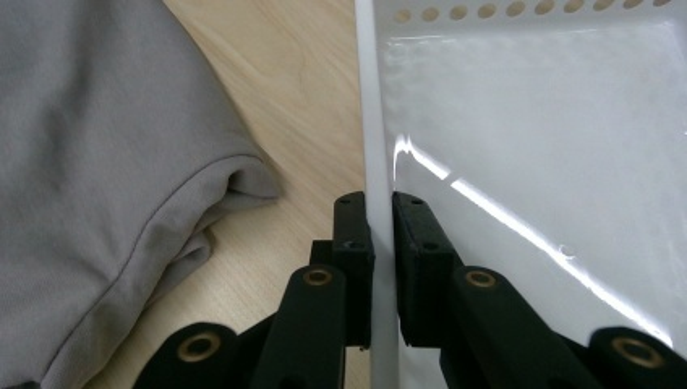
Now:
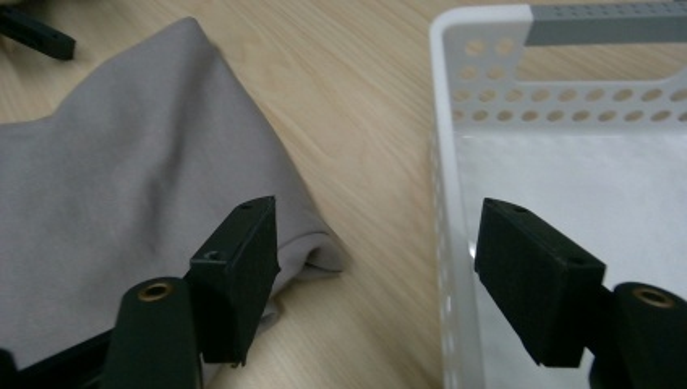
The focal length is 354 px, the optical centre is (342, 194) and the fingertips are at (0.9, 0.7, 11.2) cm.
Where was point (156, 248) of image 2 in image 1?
[60, 186]
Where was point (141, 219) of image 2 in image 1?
[39, 154]
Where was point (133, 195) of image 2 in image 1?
[27, 128]
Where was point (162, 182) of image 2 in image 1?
[65, 113]
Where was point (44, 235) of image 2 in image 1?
out of view
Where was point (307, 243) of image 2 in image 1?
[227, 167]
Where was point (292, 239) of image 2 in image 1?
[209, 162]
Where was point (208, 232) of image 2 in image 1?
[121, 165]
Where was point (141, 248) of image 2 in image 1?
[40, 186]
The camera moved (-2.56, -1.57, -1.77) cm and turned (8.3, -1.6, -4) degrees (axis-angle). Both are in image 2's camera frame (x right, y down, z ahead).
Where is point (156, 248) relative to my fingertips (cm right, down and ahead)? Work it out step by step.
Same point in image 1: (60, 186)
Lens distortion: small
Without the rotation = (60, 186) rotated by (-8.3, 1.6, 4) degrees = (74, 218)
Disparity in x = 74 − 156 = -82 px
Pixels from centre = 74 − 342 = -268 px
Depth = (focal length × move right − pixels from centre × move ahead) / disparity = (354 × (-2.56) − (-268) × (-1.77)) / (-82) = (-906.24 − 474.36) / (-82) = -1380.6 / (-82) = 16.8 cm
Right of the camera = (x − centre x) × depth / focal length = (156 − 342) × 16.8 / 354 = -8.8 cm
Down from the camera = (y − centre y) × depth / focal length = (248 − 194) × 16.8 / 354 = 2.6 cm
From the fingertips = (right, down, depth) − fingertips = (-8.8, 2.6, 16.8) − (0.9, 0.7, 11.2) = (-9.7, 1.9, 5.6) cm
Between the fingers? no
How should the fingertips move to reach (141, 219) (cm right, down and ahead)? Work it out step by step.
Same point in image 1: (39, 154)
Lens distortion: small
Without the rotation = (39, 154) rotated by (-8.3, 1.6, 4) degrees = (60, 186)
Disparity in x = 60 − 141 = -81 px
Pixels from centre = 60 − 342 = -282 px
Depth = (focal length × move right − pixels from centre × move ahead) / disparity = (354 × (-2.56) − (-282) × (-1.77)) / (-81) = (-906.24 − 499.14) / (-81) = -1405.38 / (-81) = 17.4 cm
Right of the camera = (x − centre x) × depth / focal length = (141 − 342) × 17.4 / 354 = -9.9 cm
Down from the camera = (y − centre y) × depth / focal length = (219 − 194) × 17.4 / 354 = 1.2 cm
From the fingertips = (right, down, depth) − fingertips = (-9.9, 1.2, 17.4) − (0.9, 0.7, 11.2) = (-10.8, 0.5, 6.2) cm
Between the fingers? no
